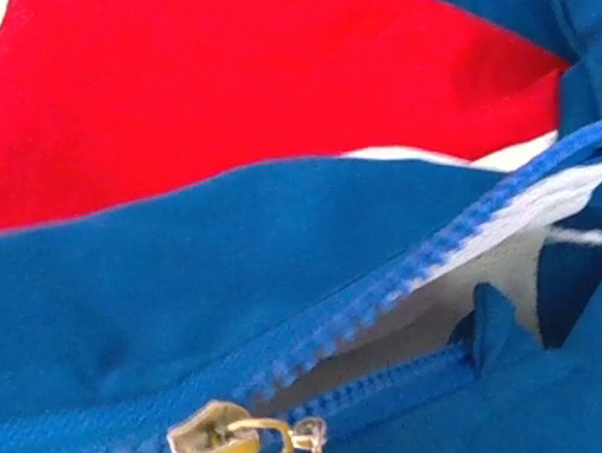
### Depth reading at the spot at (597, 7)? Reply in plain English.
Depth: 21.2 cm.

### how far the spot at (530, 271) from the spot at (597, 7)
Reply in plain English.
Approximately 8.8 cm.

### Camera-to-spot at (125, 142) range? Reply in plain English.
About 20.7 cm.

